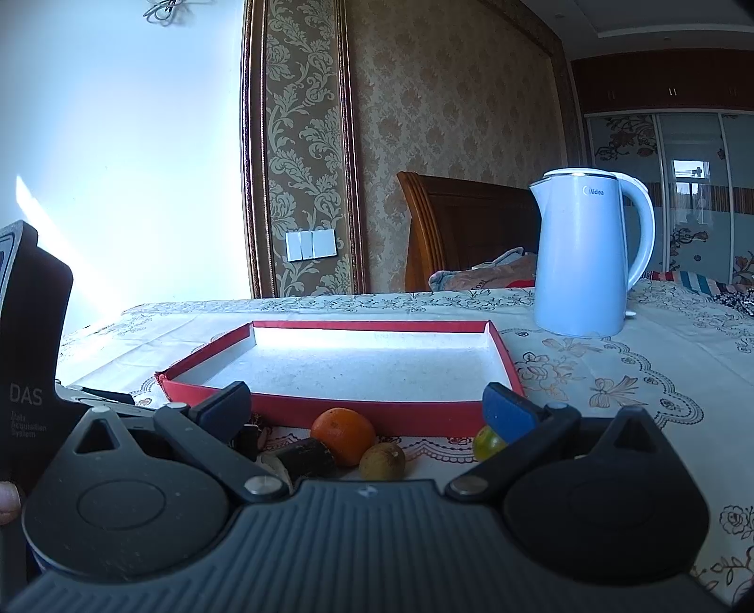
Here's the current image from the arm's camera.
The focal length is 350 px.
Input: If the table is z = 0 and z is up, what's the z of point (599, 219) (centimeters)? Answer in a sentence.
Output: It's 6.3 centimeters up.
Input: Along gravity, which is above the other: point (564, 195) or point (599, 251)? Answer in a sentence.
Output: Point (564, 195) is higher.
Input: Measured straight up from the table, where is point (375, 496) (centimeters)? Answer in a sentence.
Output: It's 0.0 centimeters up.
